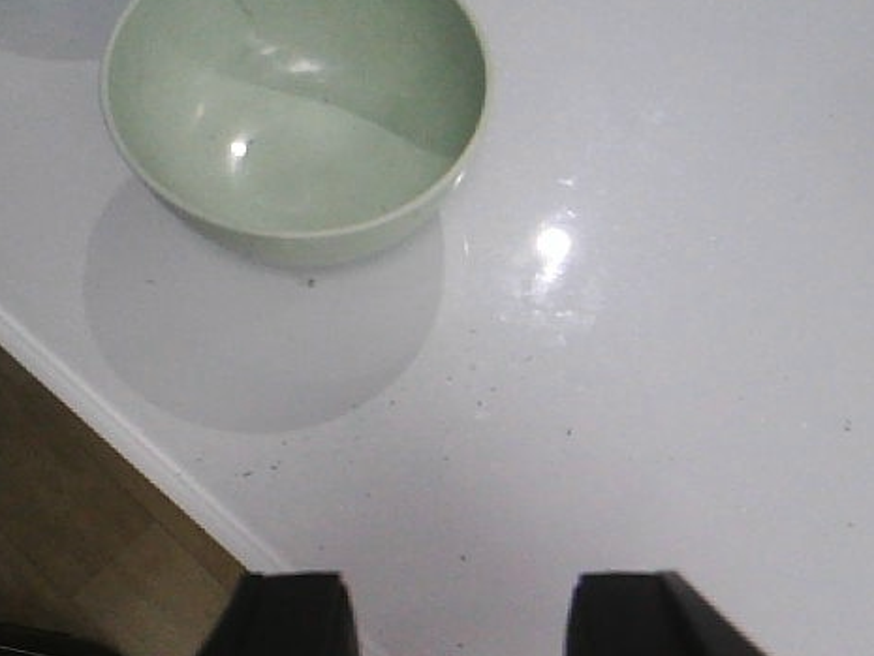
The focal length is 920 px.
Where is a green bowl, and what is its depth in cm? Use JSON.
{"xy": [297, 104], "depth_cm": 37.4}
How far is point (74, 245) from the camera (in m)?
0.356
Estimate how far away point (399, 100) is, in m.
0.369
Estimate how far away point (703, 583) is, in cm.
32.2
